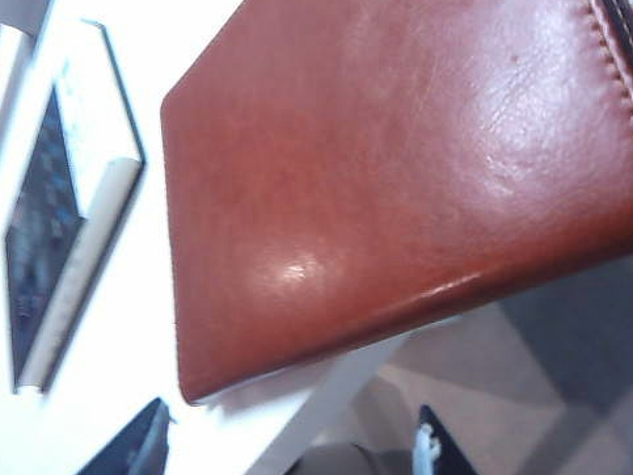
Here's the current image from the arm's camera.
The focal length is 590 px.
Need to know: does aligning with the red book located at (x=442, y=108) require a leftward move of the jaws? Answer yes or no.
No
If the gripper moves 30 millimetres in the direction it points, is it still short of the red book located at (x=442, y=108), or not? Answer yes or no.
Yes
